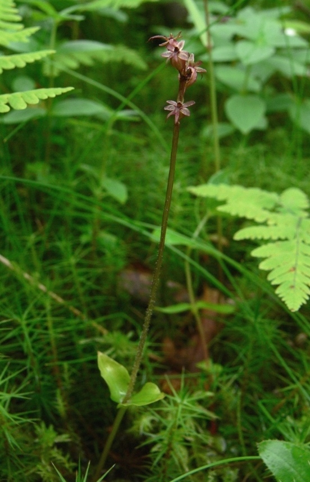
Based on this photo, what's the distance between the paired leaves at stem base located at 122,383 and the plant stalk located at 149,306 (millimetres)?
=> roughly 27 millimetres
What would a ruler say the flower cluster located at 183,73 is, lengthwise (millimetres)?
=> roughly 18 millimetres
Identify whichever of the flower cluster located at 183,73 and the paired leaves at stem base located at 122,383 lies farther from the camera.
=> the paired leaves at stem base
